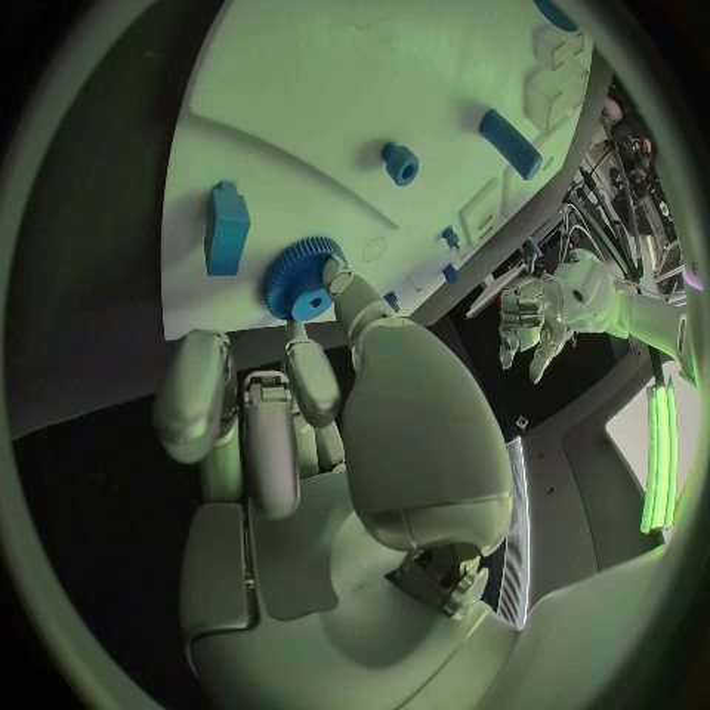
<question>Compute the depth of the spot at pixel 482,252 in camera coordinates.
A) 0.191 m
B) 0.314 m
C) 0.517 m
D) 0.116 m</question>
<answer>B) 0.314 m</answer>
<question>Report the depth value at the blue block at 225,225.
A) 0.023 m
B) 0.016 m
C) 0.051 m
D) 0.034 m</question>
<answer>C) 0.051 m</answer>
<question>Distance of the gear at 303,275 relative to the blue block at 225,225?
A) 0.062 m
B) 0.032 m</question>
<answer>A) 0.062 m</answer>
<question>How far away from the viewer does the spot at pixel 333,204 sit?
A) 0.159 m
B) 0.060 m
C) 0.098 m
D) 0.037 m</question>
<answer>C) 0.098 m</answer>
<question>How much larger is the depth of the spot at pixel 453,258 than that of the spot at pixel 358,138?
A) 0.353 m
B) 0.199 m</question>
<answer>B) 0.199 m</answer>
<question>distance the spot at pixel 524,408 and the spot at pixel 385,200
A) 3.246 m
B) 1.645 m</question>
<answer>A) 3.246 m</answer>
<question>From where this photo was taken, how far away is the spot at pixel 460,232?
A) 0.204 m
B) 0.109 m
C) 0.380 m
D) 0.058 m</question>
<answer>A) 0.204 m</answer>
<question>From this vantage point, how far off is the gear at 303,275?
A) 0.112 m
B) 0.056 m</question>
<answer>A) 0.112 m</answer>
